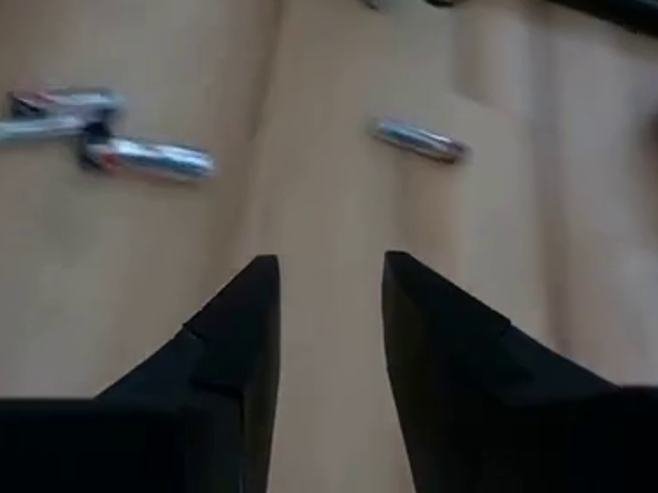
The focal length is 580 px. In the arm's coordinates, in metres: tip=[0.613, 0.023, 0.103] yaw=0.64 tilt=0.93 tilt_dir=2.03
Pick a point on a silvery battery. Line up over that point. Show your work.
Silvery battery: at (395, 132)
Going straight down, the gripper lands at: (221, 387)
Error right in the picture ≈ 0.075 m
Error up in the picture ≈ 0.114 m
Picture right, in the arm's axes = (cos(yaw), sin(yaw)) = (cos(0.64), sin(0.64)) = (0.802, 0.597)
Picture up, in the arm's axes = (-sin(yaw), cos(yaw)) = (-0.597, 0.802)
Move = error right × picture right + error up × picture up = 0.075 × (0.802, 0.597) + 0.114 × (-0.597, 0.802) = (-0.008, 0.136) m
New position = tip + move = (0.613, 0.023) + (-0.008, 0.136) = (0.605, 0.159) m
Length of the move = √((-0.008)² + 0.136²) = 0.136 m
Lined up before the move (within 0.02 m)? 0.136 ≥ 0.02, so no
